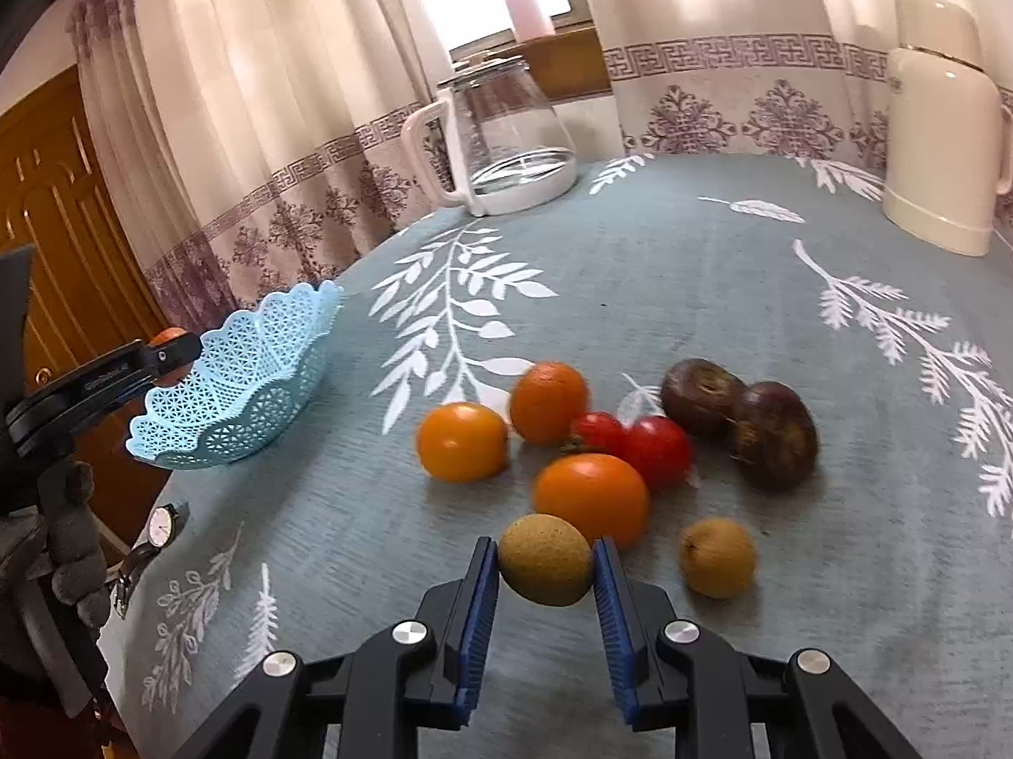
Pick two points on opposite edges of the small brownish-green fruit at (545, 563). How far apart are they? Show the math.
Actual span ≈ 2.5 cm
Edges: (545, 515), (545, 605)
Apparent span = 605 − 515 = 90 px
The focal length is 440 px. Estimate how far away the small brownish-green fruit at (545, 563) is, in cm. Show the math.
Depth = focal length × actual span / apparent span = 440 × 2.5 / 90 = 12.2 cm
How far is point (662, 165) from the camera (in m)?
0.456
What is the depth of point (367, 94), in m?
0.547
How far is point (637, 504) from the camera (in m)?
0.152
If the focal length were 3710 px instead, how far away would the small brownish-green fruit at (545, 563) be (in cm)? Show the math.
Depth = focal length × actual span / apparent span = 3710 × 2.5 / 90 = 103.1 cm
